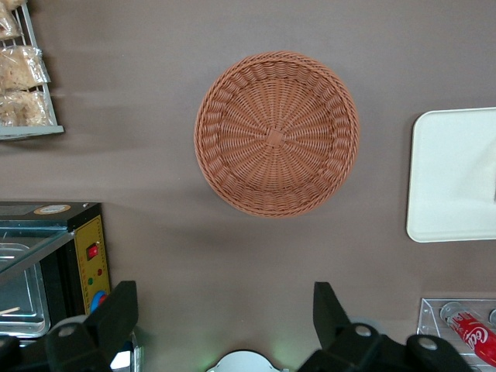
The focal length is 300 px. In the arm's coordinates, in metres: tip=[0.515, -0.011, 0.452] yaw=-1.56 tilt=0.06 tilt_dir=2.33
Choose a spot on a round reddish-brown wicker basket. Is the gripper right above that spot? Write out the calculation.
Round reddish-brown wicker basket: pixel (277, 132)
Spot straight below the gripper: (252, 170)
Offset right in the image ≈ 0.047 m
Offset up in the image ≈ 0.072 m
Image right, in the arm's axes = (cos(yaw), sin(yaw)) = (cos(-1.56), sin(-1.56)) = (0.011, -1.000)
Image up, in the arm's axes = (-sin(yaw), cos(yaw)) = (1.000, 0.011)
Move = offset right * image right + offset up * image up = 0.047 * (0.011, -1.000) + 0.072 * (1.000, 0.011) = (0.073, -0.046) m
Target = tip + move = (0.515, -0.011) + (0.073, -0.046) = (0.588, -0.057) m
Distance to move = sqrt(0.073^2 + (-0.046)^2) = 0.086 m
Lined up (within 0.02 m)? 0.086 >= 0.02, so no
